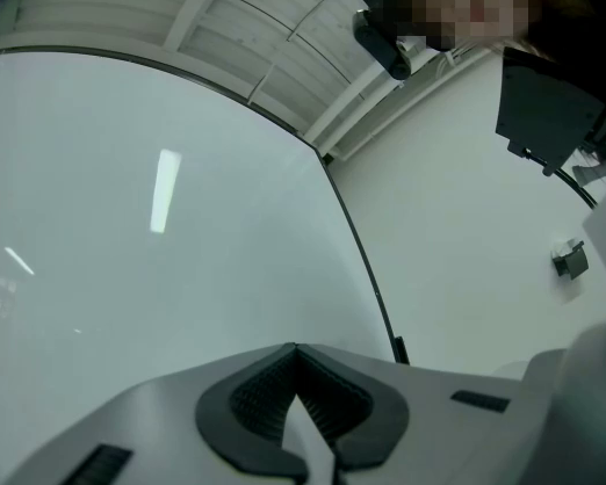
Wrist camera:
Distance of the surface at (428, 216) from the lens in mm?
1053mm
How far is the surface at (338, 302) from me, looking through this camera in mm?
234mm
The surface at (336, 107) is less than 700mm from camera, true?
no
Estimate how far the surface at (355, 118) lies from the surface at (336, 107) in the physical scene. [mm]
208mm
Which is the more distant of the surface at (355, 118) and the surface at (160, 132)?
the surface at (355, 118)
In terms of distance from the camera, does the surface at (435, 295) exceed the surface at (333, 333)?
yes
